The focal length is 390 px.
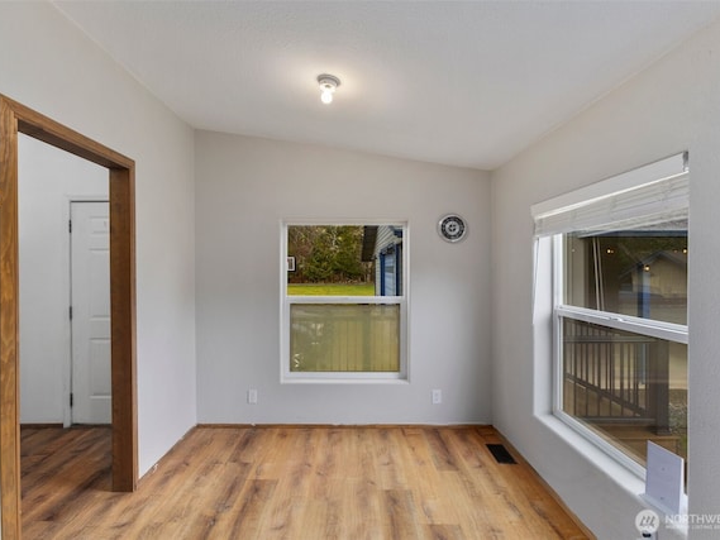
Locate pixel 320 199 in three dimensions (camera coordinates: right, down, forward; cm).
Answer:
(-34, -61, 336)

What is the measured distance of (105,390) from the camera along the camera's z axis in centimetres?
330

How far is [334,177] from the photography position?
11.0ft

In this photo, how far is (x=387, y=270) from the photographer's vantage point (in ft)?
11.7

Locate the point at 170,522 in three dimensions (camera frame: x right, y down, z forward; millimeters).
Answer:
(-1034, 1377, 2096)

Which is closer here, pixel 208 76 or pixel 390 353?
pixel 208 76

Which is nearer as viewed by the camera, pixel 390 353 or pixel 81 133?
pixel 81 133

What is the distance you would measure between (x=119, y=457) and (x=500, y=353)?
2.80 meters

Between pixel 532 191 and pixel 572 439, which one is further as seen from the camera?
pixel 532 191

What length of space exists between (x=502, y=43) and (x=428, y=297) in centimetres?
212

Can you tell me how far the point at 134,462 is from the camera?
7.77ft

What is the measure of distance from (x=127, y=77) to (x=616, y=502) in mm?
3421

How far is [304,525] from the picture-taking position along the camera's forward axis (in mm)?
2102

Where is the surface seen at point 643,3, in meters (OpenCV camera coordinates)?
(0.93, -0.88, 1.32)

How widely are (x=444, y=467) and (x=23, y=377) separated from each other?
11.6 feet

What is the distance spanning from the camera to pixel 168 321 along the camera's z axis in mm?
2858

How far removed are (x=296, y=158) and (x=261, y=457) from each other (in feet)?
7.85

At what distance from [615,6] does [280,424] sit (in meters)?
3.38

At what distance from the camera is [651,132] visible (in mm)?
1647

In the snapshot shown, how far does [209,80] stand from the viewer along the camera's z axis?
2310 millimetres

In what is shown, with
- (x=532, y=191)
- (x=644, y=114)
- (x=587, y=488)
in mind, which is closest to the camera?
(x=644, y=114)

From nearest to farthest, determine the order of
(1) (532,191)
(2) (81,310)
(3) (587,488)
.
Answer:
1. (3) (587,488)
2. (1) (532,191)
3. (2) (81,310)

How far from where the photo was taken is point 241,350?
3.35 metres
